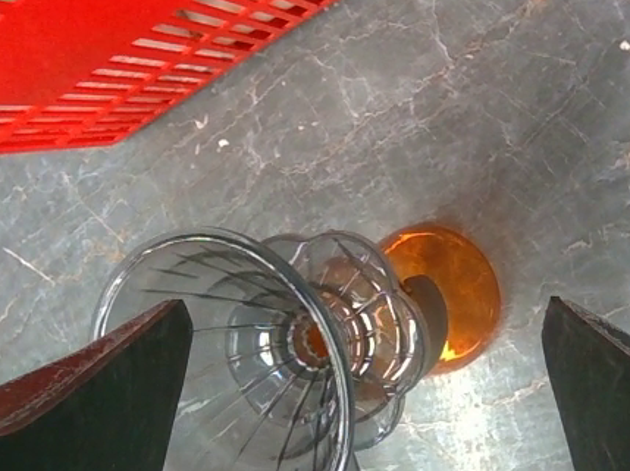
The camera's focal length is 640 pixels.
- What forward distance along the gripper's pointing direction separates the fingertips from the dripper near (x=222, y=386)?
(A) 0.024 metres
(B) 0.050 metres
(C) 0.035 metres
- C
- Left or right: which way must the jaws travel to line up with the dripper near (x=222, y=386)?
(A) left
(B) right
- A
